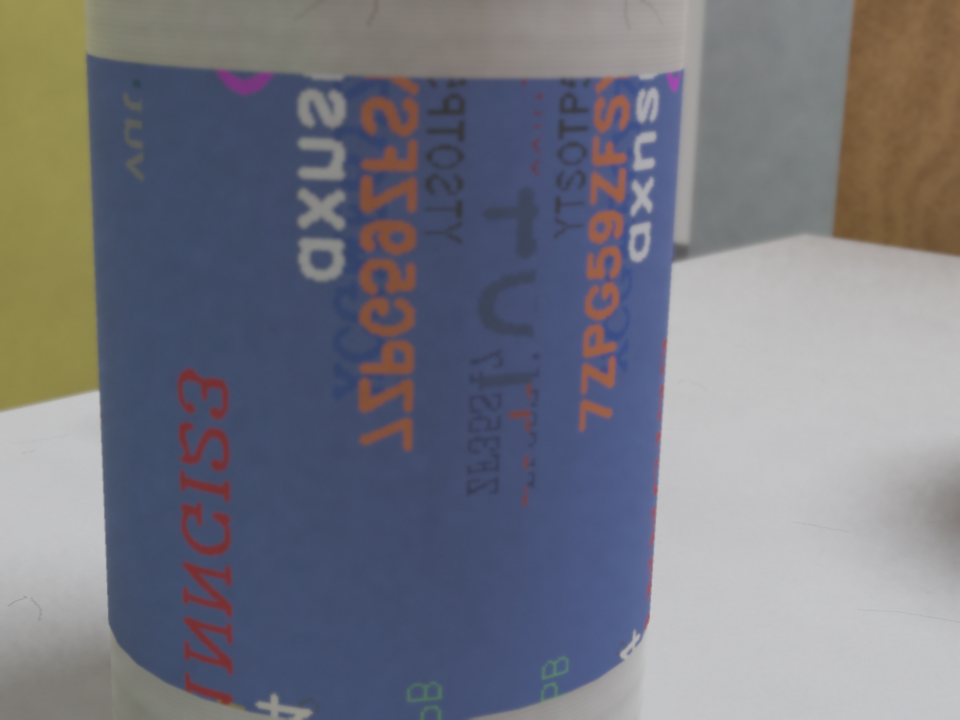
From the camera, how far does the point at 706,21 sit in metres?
2.901

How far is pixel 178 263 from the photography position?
0.132m

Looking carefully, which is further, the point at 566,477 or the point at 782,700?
the point at 782,700

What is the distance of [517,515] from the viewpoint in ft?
0.446

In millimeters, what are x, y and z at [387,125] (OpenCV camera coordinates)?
(-8, -20, 123)

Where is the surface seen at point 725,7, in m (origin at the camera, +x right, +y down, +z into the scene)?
(0.484, -0.695, 2.867)

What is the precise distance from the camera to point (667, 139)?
5.58 inches

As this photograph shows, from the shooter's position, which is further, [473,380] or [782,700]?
[782,700]

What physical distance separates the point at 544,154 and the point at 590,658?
0.170ft

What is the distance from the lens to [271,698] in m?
0.138

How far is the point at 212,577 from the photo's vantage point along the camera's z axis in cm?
13.8

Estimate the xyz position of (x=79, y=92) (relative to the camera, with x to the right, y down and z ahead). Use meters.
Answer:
(-0.173, -0.116, 0.629)

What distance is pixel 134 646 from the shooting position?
0.487ft

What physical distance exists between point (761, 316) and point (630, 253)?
9.82 inches

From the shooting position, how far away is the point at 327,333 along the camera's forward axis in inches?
5.05

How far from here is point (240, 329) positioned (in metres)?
0.130

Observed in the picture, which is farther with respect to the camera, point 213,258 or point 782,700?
point 782,700

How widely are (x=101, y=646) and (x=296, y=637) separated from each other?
0.059 meters

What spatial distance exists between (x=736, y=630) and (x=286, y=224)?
9.8 cm

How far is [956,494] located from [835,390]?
6.5cm
